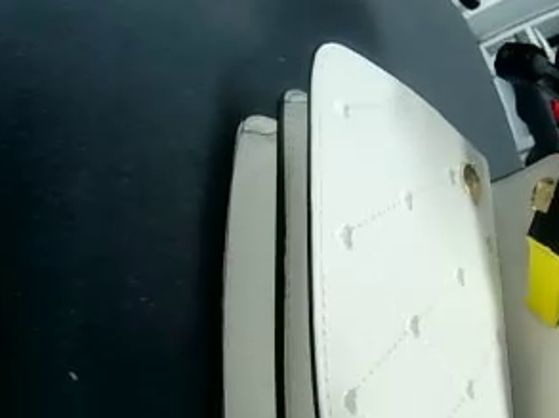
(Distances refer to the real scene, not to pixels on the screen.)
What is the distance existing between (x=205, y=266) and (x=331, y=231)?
54 mm

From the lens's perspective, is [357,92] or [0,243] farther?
[357,92]

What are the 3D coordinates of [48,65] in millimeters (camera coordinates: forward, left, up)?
(135, 92, 62)

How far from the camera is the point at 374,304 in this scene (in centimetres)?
12.0

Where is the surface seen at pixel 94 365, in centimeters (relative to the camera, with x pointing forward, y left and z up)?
(11.0, 6.0, -4.4)

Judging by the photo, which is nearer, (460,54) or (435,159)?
(435,159)

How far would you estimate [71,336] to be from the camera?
109 mm

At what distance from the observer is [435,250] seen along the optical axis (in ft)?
0.50

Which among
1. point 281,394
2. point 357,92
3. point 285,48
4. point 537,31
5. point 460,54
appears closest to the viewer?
point 281,394

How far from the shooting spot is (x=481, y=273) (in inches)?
6.75

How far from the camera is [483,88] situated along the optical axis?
47.9 cm

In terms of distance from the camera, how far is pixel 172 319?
0.434 ft

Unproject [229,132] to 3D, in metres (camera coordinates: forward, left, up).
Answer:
(0.179, 0.023, 0.035)

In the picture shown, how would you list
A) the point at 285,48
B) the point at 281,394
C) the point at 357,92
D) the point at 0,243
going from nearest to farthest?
the point at 0,243, the point at 281,394, the point at 357,92, the point at 285,48

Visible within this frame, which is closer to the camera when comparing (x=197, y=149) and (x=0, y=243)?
(x=0, y=243)

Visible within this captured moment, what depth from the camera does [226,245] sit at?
15.6cm

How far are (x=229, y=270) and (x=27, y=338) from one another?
0.08 metres

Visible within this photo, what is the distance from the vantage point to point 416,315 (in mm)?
132

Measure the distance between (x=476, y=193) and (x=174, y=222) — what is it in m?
0.15

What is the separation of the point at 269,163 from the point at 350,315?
0.09 meters

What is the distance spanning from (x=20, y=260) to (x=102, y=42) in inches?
3.83

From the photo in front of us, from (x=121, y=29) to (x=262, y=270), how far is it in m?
0.13

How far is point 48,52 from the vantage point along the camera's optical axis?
0.14 metres
